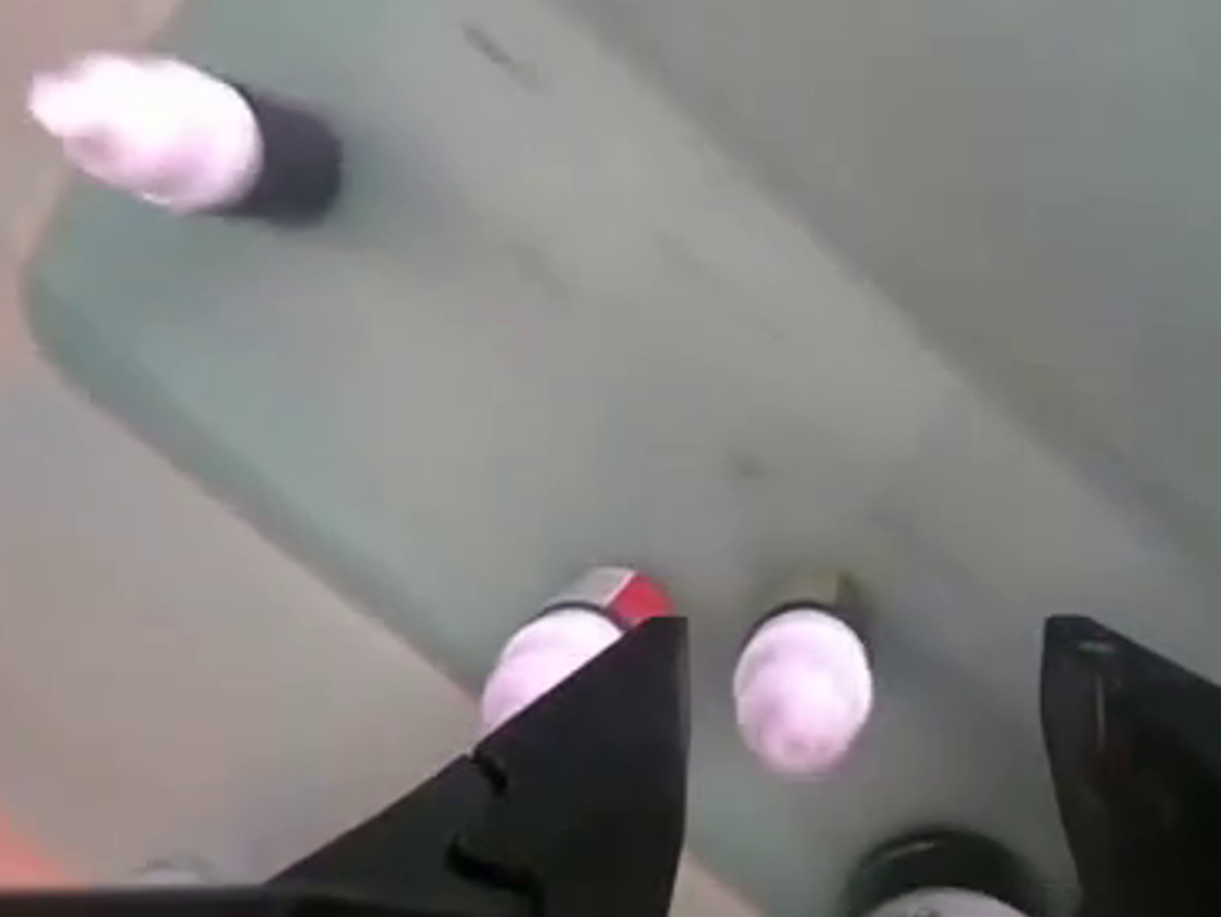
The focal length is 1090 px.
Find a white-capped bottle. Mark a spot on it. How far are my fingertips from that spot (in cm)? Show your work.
Where the fingertips would meet: at (877, 657), depth ≈ 10.9 cm
White-capped bottle: at (175, 135), depth ≈ 12.7 cm
Ahead = object depth - fingertip depth = 12.7 - 10.9 = 1.8 cm
Right of the fingertips ≈ -8.1 cm
Down from the fingertips ≈ -5.8 cm
Distance = √(ahead² + right² + down²) = √(1.8² + (-8.1)² + (-5.8)²) = 10.1 cm
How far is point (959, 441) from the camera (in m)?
0.163
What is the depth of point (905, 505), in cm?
16.5
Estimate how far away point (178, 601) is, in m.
0.180
